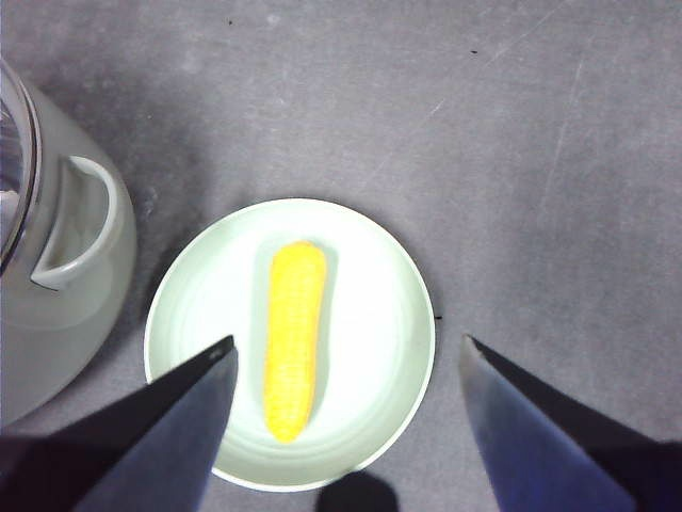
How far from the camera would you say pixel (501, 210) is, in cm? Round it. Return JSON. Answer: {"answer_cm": 39}
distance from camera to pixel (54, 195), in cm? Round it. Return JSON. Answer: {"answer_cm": 26}
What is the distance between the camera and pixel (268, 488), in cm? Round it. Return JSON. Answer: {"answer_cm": 31}
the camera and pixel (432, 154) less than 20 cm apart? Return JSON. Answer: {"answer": false}
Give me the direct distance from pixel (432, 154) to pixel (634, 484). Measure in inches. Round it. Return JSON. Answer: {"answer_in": 14}
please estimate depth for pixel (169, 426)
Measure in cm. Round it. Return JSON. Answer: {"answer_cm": 9}
